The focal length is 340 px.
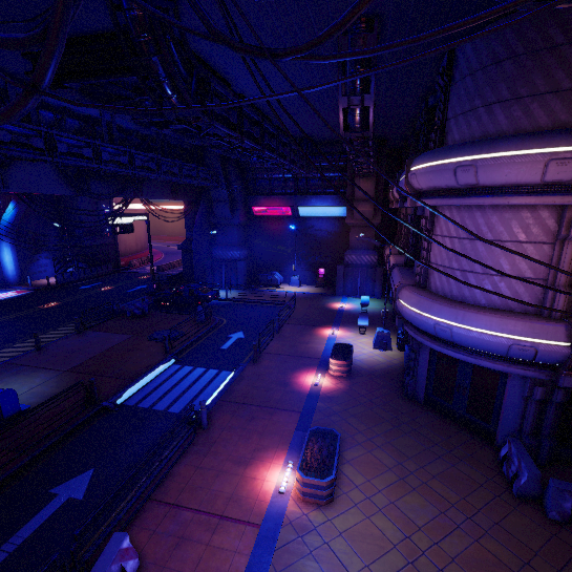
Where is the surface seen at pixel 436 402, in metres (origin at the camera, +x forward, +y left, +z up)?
(12.87, -5.84, -4.56)

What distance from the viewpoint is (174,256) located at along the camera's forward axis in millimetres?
57184

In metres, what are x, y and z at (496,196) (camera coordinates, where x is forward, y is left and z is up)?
(9.19, -5.66, 2.37)

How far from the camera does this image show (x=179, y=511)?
8.42 metres

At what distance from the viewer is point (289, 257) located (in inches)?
1369

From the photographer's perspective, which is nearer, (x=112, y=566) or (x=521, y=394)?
(x=112, y=566)

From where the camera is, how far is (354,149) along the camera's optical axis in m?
3.70

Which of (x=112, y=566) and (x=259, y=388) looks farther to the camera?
(x=259, y=388)

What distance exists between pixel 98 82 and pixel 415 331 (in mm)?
13976

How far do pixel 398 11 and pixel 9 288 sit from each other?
131 feet

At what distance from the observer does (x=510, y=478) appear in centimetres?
932

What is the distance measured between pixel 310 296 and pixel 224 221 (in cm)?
1091

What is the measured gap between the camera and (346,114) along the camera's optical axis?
1301 cm

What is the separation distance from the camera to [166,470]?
9677 mm

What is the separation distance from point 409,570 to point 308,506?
2667mm

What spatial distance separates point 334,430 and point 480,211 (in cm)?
800

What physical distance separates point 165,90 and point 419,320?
10.1 metres

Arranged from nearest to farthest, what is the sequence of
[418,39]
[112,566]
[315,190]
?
[418,39] → [112,566] → [315,190]

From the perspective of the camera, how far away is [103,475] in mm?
9826

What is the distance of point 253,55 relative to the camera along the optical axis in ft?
12.5

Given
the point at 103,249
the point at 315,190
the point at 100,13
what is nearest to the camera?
the point at 100,13

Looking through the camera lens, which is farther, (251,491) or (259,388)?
(259,388)

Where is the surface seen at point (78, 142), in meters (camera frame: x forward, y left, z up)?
(15.88, 9.63, 6.61)
